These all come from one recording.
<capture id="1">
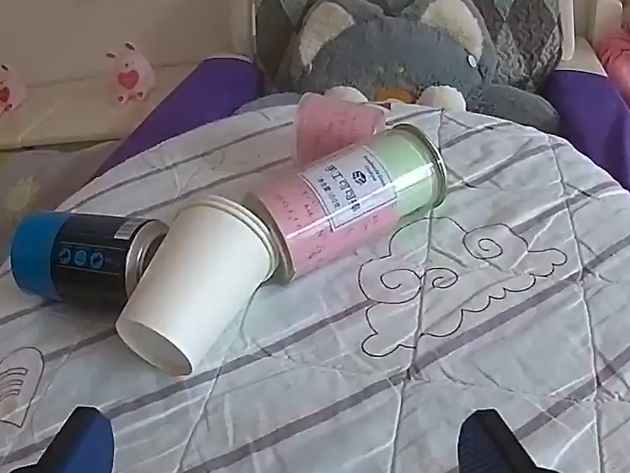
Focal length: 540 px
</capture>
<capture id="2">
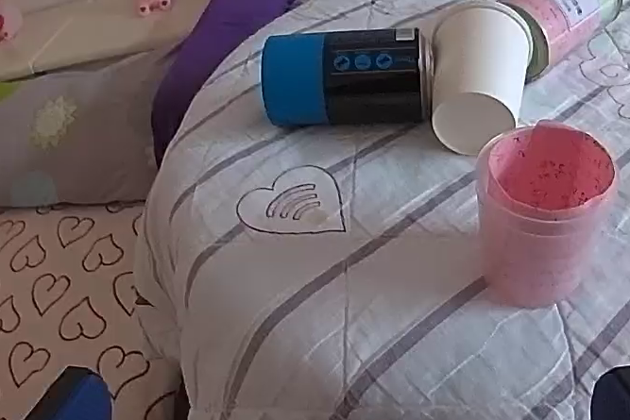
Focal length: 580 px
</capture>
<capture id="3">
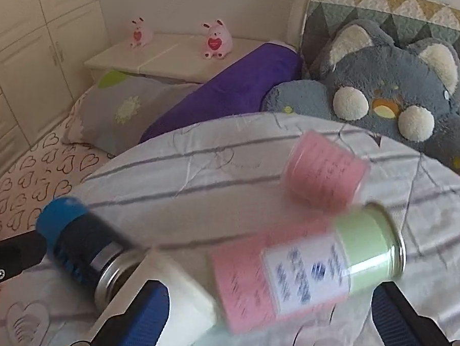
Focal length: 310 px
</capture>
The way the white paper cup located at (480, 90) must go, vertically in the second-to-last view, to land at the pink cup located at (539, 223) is down.
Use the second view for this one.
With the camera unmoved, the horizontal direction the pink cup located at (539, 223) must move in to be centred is left.
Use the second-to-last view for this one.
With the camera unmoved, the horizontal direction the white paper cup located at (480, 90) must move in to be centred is left.
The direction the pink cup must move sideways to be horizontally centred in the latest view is left.
